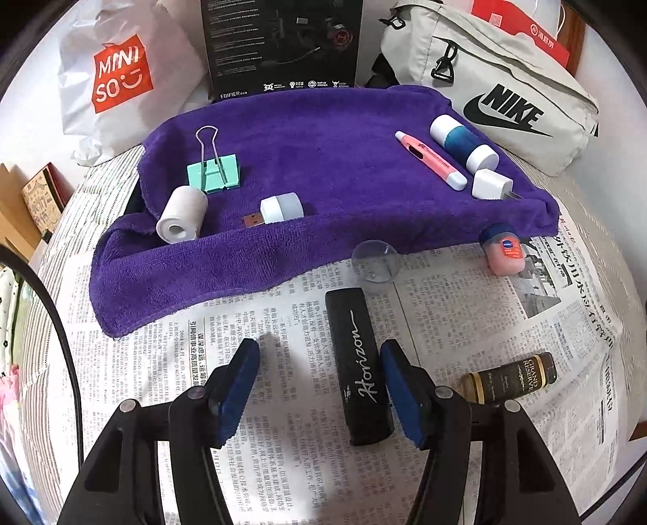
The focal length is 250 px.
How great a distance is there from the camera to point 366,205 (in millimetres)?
167

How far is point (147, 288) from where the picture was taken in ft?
0.38

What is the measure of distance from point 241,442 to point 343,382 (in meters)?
0.06

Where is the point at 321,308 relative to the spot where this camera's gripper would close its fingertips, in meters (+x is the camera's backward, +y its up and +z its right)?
(-0.005, 0.020, 0.001)

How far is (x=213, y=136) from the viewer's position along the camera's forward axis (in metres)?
0.21

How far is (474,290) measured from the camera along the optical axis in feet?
0.47

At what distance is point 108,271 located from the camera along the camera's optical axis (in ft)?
0.33

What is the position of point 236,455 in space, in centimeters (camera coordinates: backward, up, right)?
(-9.4, -8.5, -4.0)

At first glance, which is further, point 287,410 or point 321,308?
point 321,308

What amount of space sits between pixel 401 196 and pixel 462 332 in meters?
0.11

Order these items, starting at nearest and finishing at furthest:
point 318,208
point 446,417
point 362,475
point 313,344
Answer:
point 446,417 < point 362,475 < point 313,344 < point 318,208

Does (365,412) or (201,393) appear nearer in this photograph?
(201,393)

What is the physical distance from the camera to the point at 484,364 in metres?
0.12

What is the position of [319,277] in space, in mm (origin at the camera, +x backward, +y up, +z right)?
(-144, 2, 0)

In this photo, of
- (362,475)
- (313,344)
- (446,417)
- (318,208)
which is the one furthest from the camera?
(318,208)

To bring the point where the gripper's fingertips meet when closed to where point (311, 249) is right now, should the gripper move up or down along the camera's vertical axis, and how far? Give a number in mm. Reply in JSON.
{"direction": "up", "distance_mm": 51}

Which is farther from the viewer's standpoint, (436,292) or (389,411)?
(436,292)

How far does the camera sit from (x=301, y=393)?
113 mm

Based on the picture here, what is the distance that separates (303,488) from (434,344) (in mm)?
102

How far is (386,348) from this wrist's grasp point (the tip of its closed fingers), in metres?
0.04

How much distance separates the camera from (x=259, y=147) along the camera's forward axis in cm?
20.4

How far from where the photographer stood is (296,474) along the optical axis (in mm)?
90

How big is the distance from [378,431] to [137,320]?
0.483ft

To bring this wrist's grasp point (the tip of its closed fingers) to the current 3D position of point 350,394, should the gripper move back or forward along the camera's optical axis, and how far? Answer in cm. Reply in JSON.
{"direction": "back", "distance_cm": 2.9}

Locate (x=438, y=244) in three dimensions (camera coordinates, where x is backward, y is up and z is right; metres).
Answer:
(-0.151, 0.024, 0.079)

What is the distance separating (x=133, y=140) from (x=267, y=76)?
0.21m

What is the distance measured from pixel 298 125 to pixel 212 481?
11.10 inches
